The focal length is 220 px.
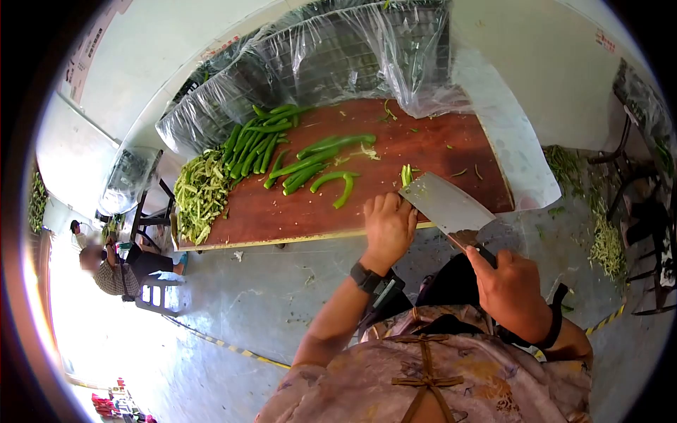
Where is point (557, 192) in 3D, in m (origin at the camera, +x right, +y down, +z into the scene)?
(0.445, -0.071, 0.324)

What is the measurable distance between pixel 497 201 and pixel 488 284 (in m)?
0.238

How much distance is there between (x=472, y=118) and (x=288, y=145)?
49.1cm

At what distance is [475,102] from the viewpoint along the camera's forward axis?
447 mm

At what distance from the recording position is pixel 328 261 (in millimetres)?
1205

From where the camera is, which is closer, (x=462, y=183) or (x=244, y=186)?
(x=462, y=183)

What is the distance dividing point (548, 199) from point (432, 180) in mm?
283

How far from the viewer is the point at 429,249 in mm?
1101

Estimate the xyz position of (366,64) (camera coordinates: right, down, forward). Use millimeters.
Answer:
(22, -421, 457)

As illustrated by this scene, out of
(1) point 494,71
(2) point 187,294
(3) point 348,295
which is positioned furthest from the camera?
(2) point 187,294

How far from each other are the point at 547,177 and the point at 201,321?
209.5 centimetres

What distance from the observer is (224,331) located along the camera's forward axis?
1.168 metres

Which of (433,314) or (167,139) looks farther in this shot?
(167,139)

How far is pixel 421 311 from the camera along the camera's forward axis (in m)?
0.419

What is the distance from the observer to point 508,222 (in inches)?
40.27

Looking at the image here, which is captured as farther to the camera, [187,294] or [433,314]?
[187,294]

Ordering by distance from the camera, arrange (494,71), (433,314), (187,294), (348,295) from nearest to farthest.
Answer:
(348,295)
(433,314)
(494,71)
(187,294)

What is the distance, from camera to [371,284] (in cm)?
36.8

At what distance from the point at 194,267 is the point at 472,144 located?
1.995 m

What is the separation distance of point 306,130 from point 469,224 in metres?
0.473

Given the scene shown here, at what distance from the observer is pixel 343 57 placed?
1.389 feet

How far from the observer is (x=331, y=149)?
48.8cm

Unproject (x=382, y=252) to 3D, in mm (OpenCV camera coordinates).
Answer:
(43, 50, 368)
